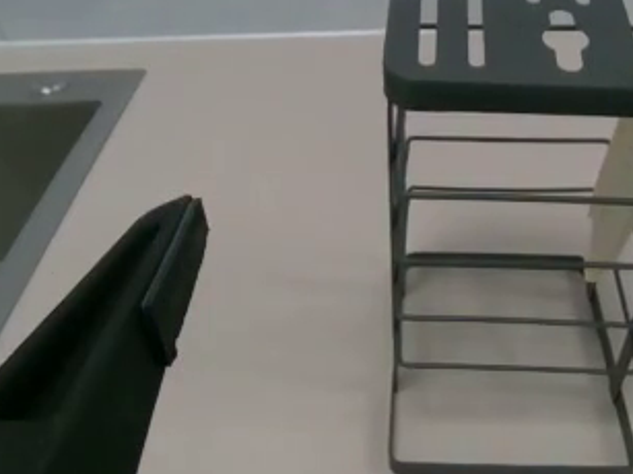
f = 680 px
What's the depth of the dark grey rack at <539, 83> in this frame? About 18 cm.
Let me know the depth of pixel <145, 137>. About 56 cm.
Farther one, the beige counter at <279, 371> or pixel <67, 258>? Pixel <67, 258>.
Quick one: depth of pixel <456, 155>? About 51 cm.
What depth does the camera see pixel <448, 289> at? About 39 cm.
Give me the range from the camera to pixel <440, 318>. About 36 cm.
